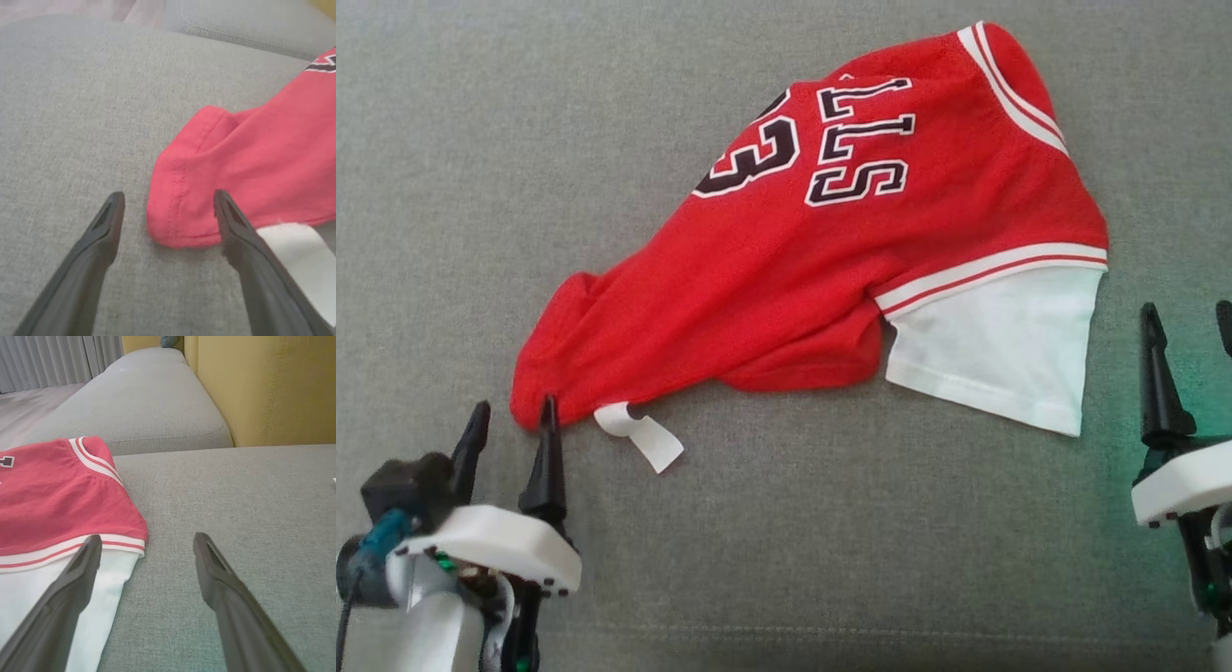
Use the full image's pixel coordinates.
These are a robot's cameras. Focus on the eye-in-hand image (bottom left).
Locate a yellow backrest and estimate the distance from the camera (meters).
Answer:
(311, 383), 0.426 meters

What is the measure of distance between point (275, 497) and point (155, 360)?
1.484 m

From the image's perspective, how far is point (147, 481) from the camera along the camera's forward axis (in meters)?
0.288

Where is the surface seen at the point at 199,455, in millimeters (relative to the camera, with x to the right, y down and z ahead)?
(47, -73, 359)

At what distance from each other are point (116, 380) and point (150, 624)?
1054 millimetres

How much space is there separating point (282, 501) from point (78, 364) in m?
3.885

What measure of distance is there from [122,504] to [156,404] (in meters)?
0.515

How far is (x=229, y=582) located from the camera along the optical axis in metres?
0.079

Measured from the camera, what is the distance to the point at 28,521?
0.189 m

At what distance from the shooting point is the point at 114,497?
0.213 meters

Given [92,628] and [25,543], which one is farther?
[25,543]

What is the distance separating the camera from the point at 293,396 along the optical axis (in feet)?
1.451

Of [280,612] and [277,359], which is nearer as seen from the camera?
[280,612]

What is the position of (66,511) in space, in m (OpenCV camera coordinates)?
(-0.094, 0.007, 0.205)

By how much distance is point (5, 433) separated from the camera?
5.815ft

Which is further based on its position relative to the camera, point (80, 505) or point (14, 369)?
point (14, 369)

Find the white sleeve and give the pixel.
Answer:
(31, 601)

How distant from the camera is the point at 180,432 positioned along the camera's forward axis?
548 millimetres

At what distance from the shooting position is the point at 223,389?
2.305 feet
